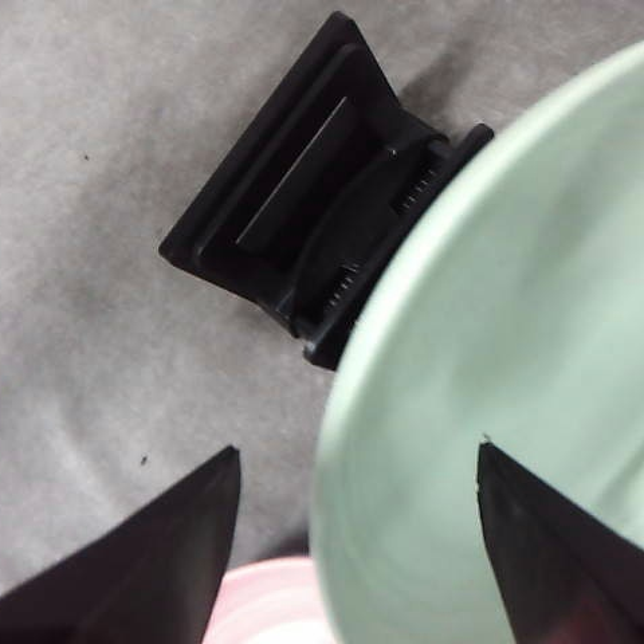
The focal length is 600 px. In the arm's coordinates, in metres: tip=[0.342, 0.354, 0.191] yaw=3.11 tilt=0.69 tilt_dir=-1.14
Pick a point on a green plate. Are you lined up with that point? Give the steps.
Green plate: pixel (573, 311)
Going straight down, the gripper lands at: (363, 465)
Error right in the image ≈ 0.043 m
Error up in the image ≈ 0.044 m
Image right, in the arm's axes = (cos(yaw), sin(yaw)) = (cos(3.11), sin(3.11)) = (-1.000, 0.032)
Image up, in the arm's axes = (-sin(yaw), cos(yaw)) = (-0.032, -1.000)
Move = error right * image right + error up * image up = 0.043 * (-1.000, 0.032) + 0.044 * (-0.032, -1.000) = (-0.044, -0.043) m
New position = tip + move = (0.342, 0.354) + (-0.044, -0.043) = (0.298, 0.311) m
Distance to move = sqrt((-0.044)^2 + (-0.043)^2) = 0.062 m
Lined up (within 0.02 m)? 0.062 >= 0.02, so no
